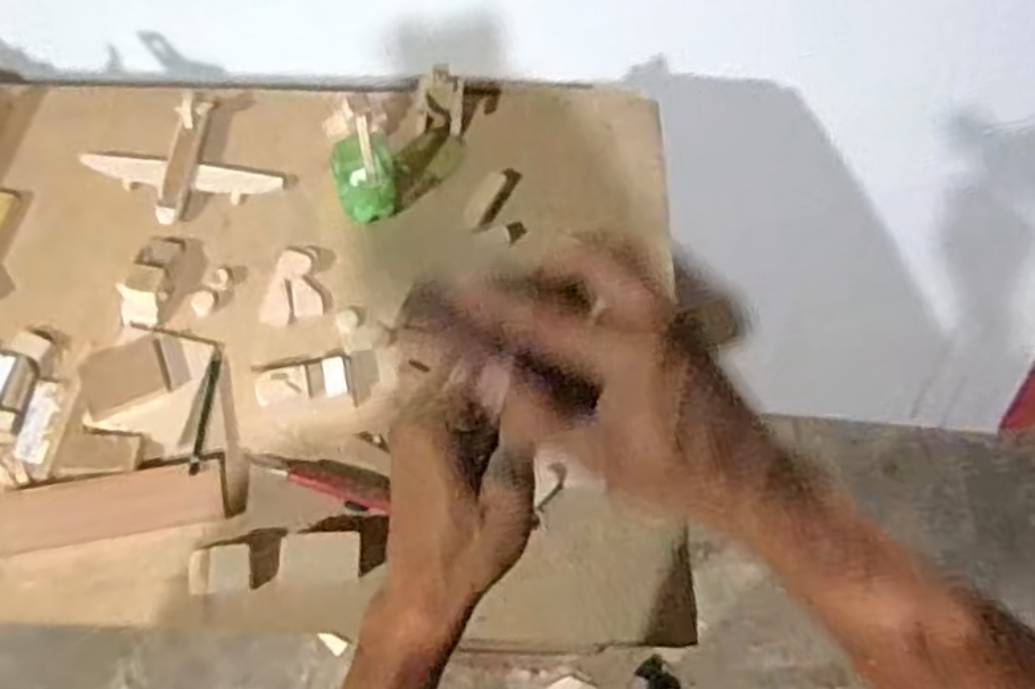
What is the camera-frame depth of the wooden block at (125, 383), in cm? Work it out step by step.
Edge pixels: (79, 397), (164, 359)
Real size across the line of sight ≈ 8.4 cm
Size in pixels = √((164 − 79)² + (397 − 359)²) = 93 px
Focal length ≈ 850 px
Distance from the camera = focal length × real size ÷ size in pixels = 850 × 8.4 ÷ 93 = 76.8 cm
